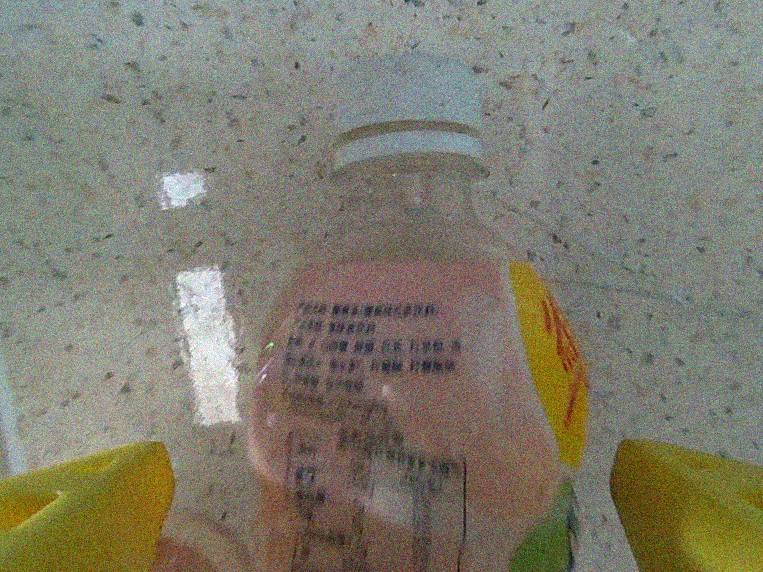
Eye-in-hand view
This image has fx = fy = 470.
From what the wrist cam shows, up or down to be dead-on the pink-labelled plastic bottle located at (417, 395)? up
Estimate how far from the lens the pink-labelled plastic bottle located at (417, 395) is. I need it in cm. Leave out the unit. 6.9
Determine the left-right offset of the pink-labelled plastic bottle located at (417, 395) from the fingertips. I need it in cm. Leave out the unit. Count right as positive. 0.4
